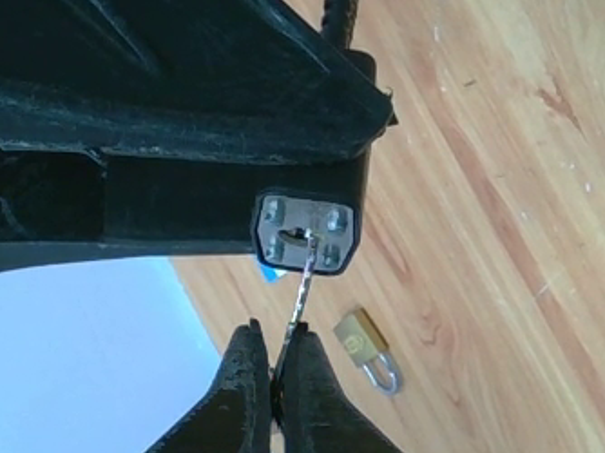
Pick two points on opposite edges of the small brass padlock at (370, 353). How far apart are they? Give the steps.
True size ~ 5.9 cm
Edge pixels: (345, 316), (396, 391)
Size in pixels = sqrt((396 - 345)**2 + (391 - 316)**2) = 91 px
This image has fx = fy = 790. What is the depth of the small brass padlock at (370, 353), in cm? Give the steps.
Depth = focal length * true size / size in pixels = 790 * 5.9 / 91 = 51.2 cm
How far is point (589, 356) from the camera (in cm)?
36.0
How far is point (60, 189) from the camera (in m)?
0.160
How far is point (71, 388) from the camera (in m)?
0.714
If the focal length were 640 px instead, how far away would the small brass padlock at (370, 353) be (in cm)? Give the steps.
Depth = focal length * true size / size in pixels = 640 * 5.9 / 91 = 41.5 cm
